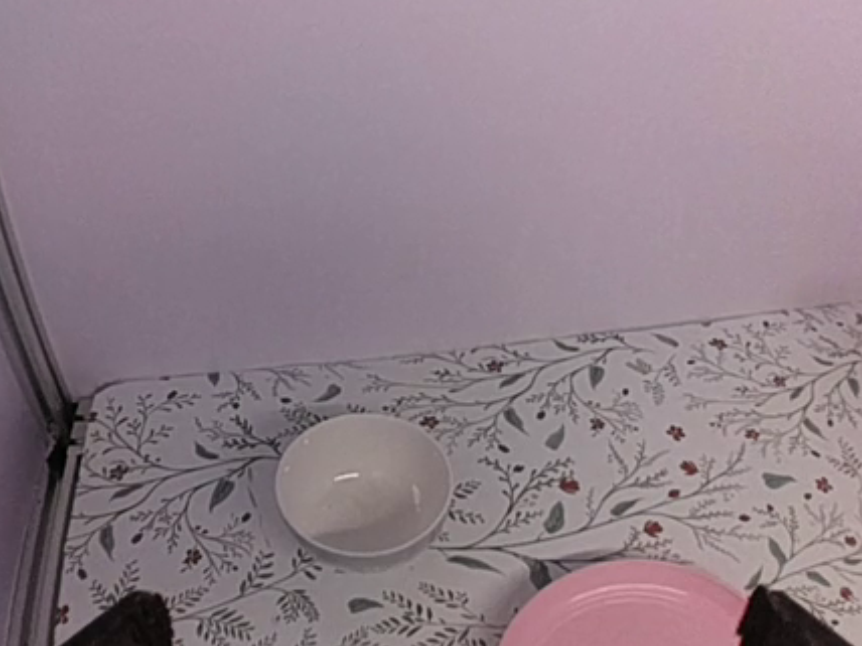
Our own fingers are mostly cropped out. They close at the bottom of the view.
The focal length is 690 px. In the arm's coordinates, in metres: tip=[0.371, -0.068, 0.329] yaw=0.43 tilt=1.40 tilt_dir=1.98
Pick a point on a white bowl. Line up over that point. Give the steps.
White bowl: pixel (363, 479)
Where the gripper would land: below the picture
Gap right in the picture ~ -0.045 m
Gap up in the picture ~ 0.263 m
Picture right, in the arm's axes = (cos(yaw), sin(yaw)) = (cos(0.43), sin(0.43)) = (0.909, 0.417)
Picture up, in the arm's axes = (-sin(yaw), cos(yaw)) = (-0.417, 0.909)
Move = gap right * picture right + gap up * picture up = -0.045 * (0.909, 0.417) + 0.263 * (-0.417, 0.909) = (-0.151, 0.220) m
New position = tip + move = (0.371, -0.068) + (-0.151, 0.220) = (0.220, 0.152) m
Distance to move = sqrt((-0.151)**2 + 0.220**2) = 0.267 m
Lined up already (within 0.02 m)? 0.267 >= 0.02, so no
